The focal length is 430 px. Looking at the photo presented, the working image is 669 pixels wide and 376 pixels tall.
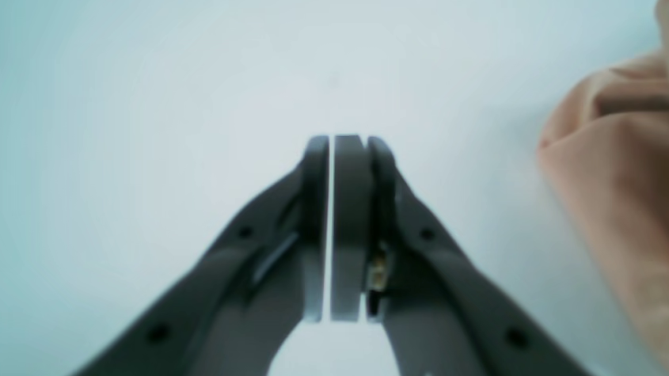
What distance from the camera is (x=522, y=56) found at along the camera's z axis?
0.25 metres

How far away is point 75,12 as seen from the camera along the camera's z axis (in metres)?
0.38

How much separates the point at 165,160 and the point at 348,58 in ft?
0.45

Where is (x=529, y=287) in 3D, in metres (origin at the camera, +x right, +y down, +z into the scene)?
(0.094, 0.048, 0.205)

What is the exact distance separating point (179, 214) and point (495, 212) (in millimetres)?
184

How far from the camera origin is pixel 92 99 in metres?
0.33

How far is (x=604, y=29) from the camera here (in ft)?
0.82

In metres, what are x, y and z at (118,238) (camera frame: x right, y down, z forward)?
(-0.136, 0.032, 0.270)

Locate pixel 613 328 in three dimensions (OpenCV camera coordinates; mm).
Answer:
(126, 63, 190)

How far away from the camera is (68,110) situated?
0.33 metres

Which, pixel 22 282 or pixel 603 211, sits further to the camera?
pixel 22 282

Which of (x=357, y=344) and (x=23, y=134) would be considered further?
(x=23, y=134)

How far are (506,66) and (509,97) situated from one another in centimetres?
2.2

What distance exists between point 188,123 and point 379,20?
14.5cm

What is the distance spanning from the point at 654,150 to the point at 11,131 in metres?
0.42

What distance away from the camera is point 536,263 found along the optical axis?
8.19 inches

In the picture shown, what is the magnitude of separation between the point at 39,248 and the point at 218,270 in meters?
0.27

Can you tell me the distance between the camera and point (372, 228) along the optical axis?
0.10 meters

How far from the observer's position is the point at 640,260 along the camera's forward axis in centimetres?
19.0

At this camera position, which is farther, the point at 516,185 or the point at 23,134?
the point at 23,134

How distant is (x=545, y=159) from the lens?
0.22 meters
